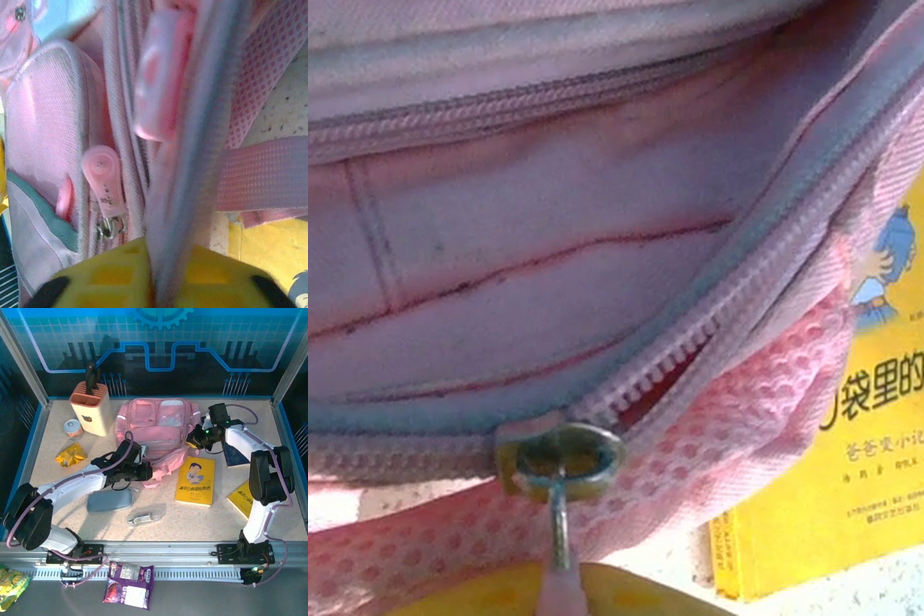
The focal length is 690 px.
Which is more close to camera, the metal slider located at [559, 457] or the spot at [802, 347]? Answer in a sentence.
It looks like the metal slider located at [559, 457] is nearer.
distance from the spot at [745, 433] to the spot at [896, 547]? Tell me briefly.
Close to 0.187 m.
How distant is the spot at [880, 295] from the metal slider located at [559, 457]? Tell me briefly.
About 0.214 m, straight-line.
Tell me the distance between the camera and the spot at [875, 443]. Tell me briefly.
Around 0.257 m.
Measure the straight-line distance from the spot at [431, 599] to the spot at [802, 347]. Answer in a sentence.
That's roughly 0.067 m.
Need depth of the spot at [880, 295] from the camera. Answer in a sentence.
The spot at [880, 295] sits about 0.266 m away.
